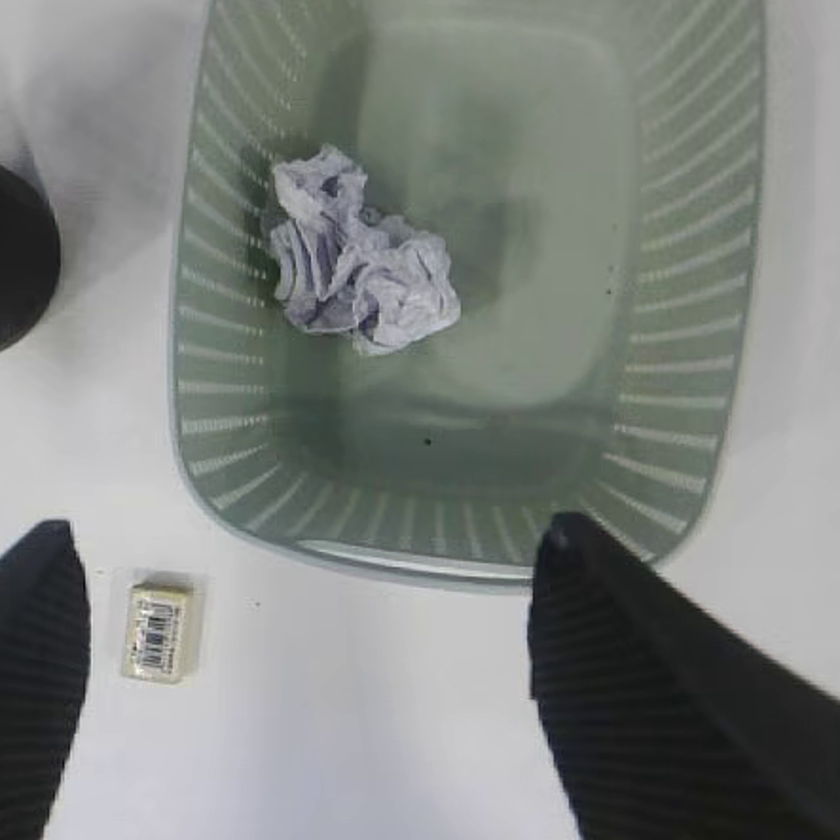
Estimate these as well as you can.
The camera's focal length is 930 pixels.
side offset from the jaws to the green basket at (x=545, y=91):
9.4 centimeters to the right
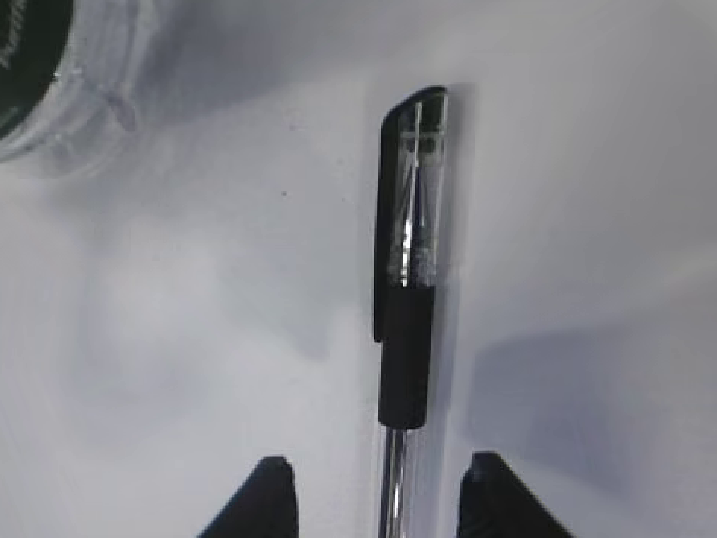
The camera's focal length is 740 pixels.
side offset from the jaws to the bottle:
5.6 centimeters to the left
